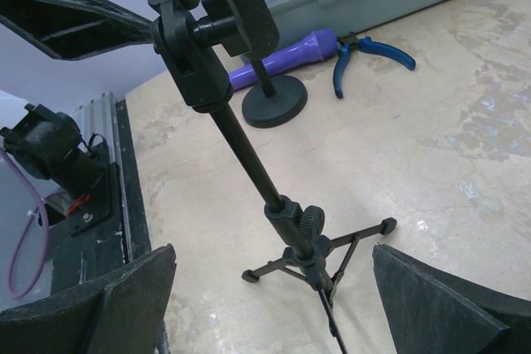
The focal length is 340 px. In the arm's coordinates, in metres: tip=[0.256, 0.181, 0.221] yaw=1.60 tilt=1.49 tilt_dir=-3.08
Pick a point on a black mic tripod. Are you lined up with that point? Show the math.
Black mic tripod: pixel (186, 37)
Spot straight below the gripper: below the image
Gap right in the image ≈ -0.008 m
Gap up in the image ≈ 0.048 m
Image right, in the arm's axes = (cos(yaw), sin(yaw)) = (cos(1.60), sin(1.60)) = (-0.029, 1.000)
Image up, in the arm's axes = (-sin(yaw), cos(yaw)) = (-1.000, -0.029)
Move = gap right × image right + gap up × image up = -0.008 × (-0.029, 1.000) + 0.048 × (-1.000, -0.029) = (-0.048, -0.009) m
New position = tip + move = (0.256, 0.181) + (-0.048, -0.009) = (0.208, 0.172) m
Length of the move = √((-0.048)² + (-0.009)²) = 0.049 m
Lined up (within 0.02 m)? 0.049 ≥ 0.02, so no
